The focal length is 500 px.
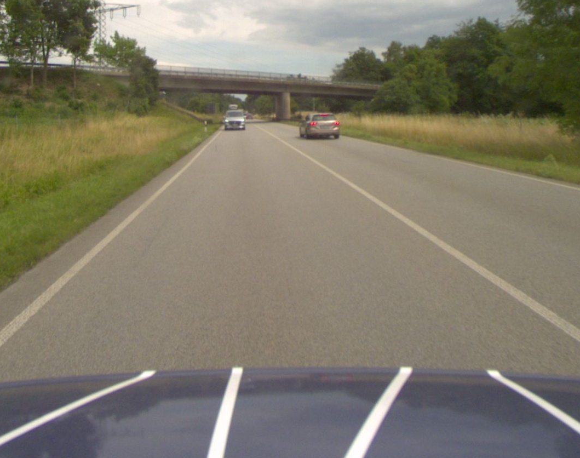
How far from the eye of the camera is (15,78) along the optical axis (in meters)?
46.6

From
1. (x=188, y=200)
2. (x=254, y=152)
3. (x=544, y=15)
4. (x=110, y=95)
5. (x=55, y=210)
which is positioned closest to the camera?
(x=55, y=210)

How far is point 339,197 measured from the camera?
9.80m

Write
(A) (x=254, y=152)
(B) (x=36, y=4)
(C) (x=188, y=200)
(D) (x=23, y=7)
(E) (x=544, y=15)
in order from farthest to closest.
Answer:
(B) (x=36, y=4)
(D) (x=23, y=7)
(A) (x=254, y=152)
(E) (x=544, y=15)
(C) (x=188, y=200)

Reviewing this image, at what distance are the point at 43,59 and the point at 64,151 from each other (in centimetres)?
2999

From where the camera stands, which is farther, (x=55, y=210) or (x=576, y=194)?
(x=576, y=194)

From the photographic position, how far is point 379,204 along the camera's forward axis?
9124 millimetres

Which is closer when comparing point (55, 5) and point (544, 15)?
point (544, 15)

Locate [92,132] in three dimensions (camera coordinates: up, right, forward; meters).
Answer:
(6.10, -12.88, 30.59)

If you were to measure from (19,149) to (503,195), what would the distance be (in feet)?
55.2

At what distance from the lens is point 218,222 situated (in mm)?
7708

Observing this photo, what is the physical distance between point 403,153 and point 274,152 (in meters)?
5.07

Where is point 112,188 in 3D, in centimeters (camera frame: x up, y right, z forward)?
(84, -384, 1036)

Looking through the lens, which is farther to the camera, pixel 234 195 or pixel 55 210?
pixel 234 195

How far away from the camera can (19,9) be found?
42.1 m

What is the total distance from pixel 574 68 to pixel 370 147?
793 cm

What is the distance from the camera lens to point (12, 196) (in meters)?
10.1

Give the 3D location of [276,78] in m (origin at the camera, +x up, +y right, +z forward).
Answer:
(23.42, -2.31, 75.28)

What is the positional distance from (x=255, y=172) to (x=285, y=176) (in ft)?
3.95

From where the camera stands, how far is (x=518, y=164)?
14.9 metres

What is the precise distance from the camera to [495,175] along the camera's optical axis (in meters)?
12.7

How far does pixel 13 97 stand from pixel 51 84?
5301 mm

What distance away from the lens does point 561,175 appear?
12.3m
